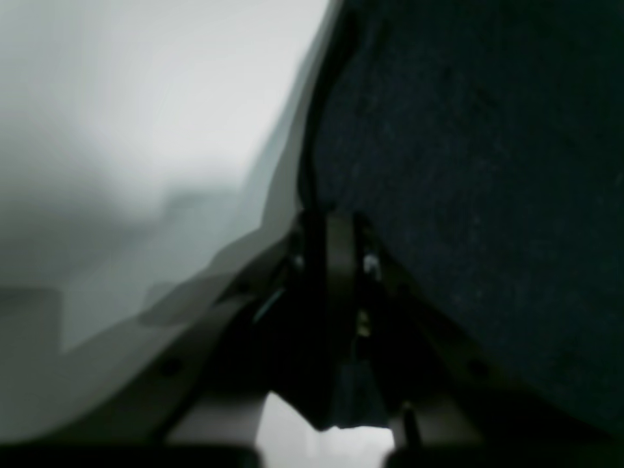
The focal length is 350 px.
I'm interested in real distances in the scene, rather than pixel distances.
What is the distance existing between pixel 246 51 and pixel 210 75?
15 millimetres

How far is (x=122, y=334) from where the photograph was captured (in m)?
0.113

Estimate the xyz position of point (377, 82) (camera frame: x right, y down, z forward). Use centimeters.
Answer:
(2.3, -5.2, 12.1)

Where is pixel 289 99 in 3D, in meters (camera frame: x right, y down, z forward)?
(-0.008, -0.046, 0.122)

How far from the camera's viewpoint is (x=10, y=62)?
0.333 ft

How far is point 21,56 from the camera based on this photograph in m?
0.102

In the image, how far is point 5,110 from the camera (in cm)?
10.2

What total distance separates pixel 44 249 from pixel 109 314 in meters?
0.027

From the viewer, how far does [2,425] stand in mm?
107

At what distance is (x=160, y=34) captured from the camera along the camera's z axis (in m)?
0.111

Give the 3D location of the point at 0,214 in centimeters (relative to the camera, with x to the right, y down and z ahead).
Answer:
(-9.0, -0.6, 10.5)

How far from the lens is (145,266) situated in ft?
0.374

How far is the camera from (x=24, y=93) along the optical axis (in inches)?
4.05

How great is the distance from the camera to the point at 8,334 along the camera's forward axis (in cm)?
10.8

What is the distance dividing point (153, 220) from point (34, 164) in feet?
0.116

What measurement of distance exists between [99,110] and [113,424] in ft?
0.302

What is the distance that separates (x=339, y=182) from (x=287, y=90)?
0.036 meters

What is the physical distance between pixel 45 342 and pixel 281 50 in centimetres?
12.0
